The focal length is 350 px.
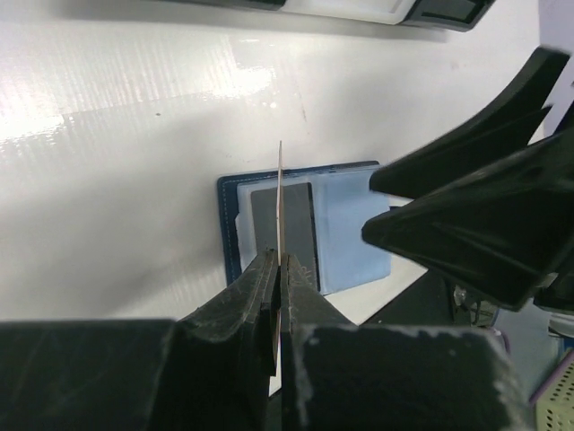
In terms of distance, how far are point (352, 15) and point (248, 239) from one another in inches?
6.78

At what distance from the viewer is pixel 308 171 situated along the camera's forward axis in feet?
0.87

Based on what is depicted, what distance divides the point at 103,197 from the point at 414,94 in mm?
295

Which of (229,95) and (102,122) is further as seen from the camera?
(229,95)

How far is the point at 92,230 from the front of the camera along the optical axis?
0.18 meters

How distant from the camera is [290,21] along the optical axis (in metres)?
0.25

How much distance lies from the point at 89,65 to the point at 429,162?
0.19 m

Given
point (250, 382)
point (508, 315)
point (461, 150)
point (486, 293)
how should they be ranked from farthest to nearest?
point (508, 315) → point (461, 150) → point (486, 293) → point (250, 382)

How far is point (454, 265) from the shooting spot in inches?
6.92

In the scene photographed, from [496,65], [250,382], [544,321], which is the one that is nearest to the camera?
[250,382]

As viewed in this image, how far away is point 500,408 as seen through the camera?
2.9cm

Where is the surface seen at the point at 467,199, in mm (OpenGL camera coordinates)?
(79, 9, -157)

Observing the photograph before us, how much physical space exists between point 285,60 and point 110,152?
0.14 m

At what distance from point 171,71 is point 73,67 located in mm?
49

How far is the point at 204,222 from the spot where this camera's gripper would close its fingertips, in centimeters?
8.5

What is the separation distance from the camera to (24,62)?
0.16m

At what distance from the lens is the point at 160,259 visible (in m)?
0.20

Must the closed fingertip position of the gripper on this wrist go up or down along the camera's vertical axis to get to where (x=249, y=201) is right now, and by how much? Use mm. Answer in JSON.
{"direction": "up", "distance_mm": 27}

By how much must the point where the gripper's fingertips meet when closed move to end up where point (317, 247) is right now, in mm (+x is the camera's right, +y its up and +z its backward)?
(25, -5, -115)

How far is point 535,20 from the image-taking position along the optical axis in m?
0.53

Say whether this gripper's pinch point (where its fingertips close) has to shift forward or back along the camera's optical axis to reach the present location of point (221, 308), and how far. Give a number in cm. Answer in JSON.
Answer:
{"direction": "back", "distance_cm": 6.6}

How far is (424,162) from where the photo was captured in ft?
0.70

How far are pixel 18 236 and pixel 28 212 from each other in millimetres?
12

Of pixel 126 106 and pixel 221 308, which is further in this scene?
pixel 126 106

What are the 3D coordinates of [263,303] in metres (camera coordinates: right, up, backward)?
(-0.007, -0.022, -0.090)

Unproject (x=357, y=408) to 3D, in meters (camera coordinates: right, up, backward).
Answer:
(0.005, -0.016, -0.029)
